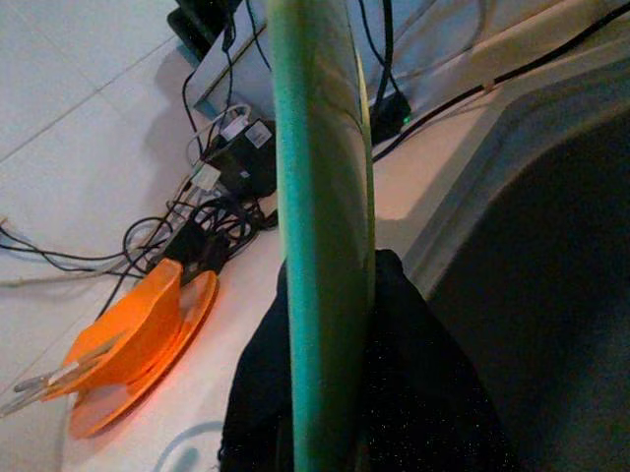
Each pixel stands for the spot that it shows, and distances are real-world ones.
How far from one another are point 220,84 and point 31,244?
446mm

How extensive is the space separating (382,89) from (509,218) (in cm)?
20.2

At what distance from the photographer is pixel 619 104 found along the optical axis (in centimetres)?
24.8

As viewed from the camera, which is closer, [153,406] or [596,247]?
[596,247]

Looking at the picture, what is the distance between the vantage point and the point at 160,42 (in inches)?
31.81

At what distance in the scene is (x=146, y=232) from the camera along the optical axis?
0.78 meters

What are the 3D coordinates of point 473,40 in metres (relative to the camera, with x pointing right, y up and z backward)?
(0.158, 0.191, -0.391)

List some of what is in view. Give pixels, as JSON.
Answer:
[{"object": "plate", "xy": [320, 197]}]

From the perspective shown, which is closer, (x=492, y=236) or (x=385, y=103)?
(x=492, y=236)

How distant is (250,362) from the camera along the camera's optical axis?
6.8 cm

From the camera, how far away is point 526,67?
0.36 m

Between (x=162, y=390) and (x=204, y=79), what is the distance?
56.9 cm

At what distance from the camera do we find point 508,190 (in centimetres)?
27.1

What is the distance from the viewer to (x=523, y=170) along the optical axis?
0.27 meters

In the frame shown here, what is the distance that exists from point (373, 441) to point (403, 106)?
46.1 centimetres

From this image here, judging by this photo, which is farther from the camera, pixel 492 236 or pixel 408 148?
pixel 408 148

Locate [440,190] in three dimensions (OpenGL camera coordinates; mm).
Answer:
(101, 34, -320)

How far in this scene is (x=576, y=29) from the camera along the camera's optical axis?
0.32 metres
